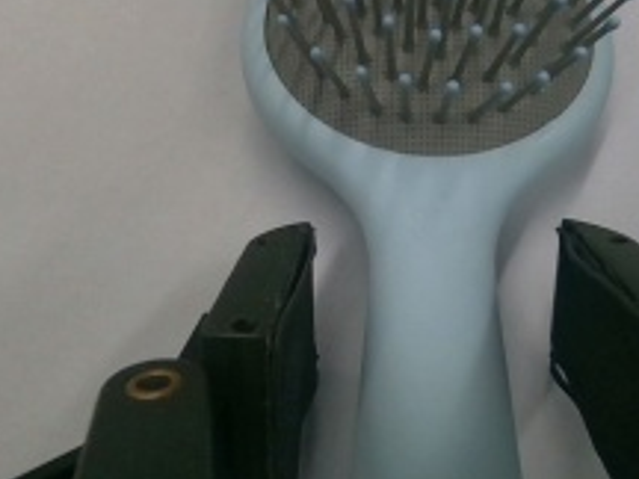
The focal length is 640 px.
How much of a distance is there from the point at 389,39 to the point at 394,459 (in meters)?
0.06

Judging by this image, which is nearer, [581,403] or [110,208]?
[581,403]

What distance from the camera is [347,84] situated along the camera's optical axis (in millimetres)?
97

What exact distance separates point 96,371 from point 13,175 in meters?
0.04

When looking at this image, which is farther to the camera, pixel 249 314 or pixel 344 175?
pixel 344 175

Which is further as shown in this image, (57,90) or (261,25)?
(57,90)

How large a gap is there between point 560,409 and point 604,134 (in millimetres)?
58

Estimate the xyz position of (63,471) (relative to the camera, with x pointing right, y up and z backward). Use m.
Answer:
(-0.026, -0.024, -0.068)

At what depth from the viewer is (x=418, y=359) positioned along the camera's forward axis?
8.3 centimetres

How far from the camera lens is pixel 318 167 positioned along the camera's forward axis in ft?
0.33

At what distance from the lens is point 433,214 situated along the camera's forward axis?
9.2 cm

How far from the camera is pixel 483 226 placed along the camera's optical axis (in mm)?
92

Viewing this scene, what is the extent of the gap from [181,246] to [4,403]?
0.129 feet

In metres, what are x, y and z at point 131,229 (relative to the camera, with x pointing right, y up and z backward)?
(-0.035, 0.002, -0.125)

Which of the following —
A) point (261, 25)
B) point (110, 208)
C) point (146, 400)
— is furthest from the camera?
point (110, 208)

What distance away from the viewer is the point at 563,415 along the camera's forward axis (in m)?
0.11

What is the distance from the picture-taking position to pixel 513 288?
11.7 centimetres

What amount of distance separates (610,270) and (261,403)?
0.152 feet

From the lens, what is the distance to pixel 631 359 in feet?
0.24

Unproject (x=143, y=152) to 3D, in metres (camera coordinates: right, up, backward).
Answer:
(-0.035, 0.017, -0.132)

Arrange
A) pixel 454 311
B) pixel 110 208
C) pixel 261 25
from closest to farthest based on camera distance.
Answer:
1. pixel 454 311
2. pixel 261 25
3. pixel 110 208

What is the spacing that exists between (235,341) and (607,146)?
9.4 cm

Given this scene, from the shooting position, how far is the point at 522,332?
0.11 metres
